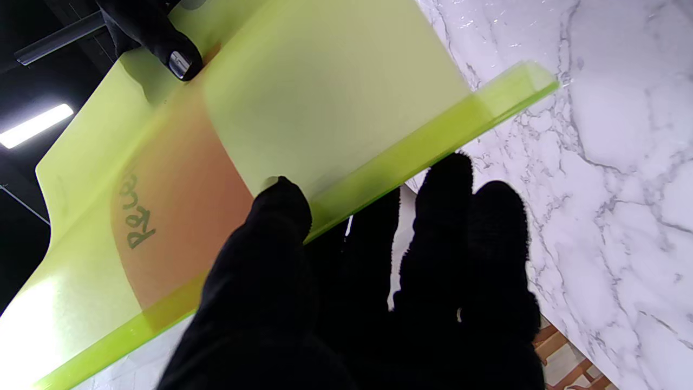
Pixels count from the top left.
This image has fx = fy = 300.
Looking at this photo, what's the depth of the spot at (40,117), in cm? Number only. 277
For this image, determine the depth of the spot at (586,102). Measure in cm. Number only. 20
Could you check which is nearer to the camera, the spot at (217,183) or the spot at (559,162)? spot at (217,183)
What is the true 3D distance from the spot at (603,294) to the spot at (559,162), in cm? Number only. 13
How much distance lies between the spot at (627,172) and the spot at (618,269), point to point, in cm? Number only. 10
